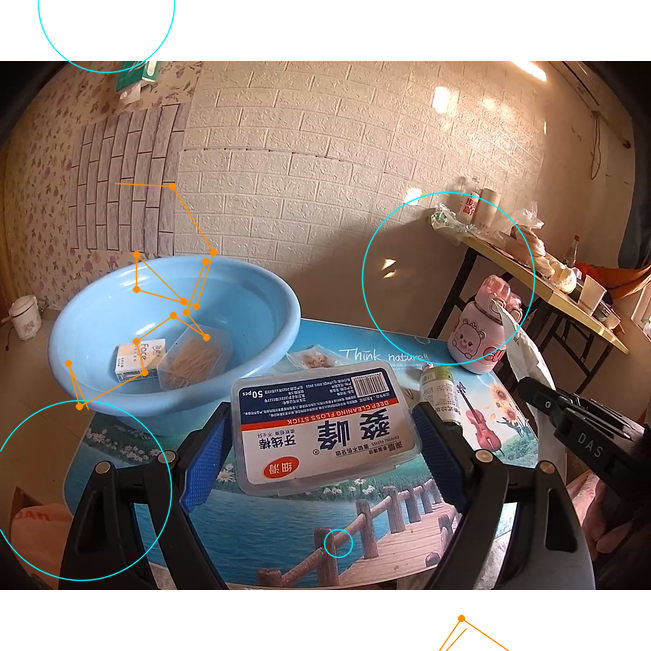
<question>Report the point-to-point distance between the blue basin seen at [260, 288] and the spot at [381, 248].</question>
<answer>675mm</answer>
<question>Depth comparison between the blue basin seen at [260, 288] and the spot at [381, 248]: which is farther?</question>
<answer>The spot at [381, 248]</answer>
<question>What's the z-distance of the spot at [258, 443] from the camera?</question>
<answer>89mm</answer>
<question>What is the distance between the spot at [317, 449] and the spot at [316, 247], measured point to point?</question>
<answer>817mm</answer>
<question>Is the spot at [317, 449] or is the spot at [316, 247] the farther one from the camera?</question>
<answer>The spot at [316, 247]</answer>
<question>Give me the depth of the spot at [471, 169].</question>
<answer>643mm</answer>
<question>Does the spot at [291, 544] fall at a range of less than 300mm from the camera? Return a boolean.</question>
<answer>True</answer>
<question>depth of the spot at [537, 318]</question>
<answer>450mm</answer>
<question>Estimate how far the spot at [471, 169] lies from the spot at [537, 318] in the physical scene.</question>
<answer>603mm</answer>
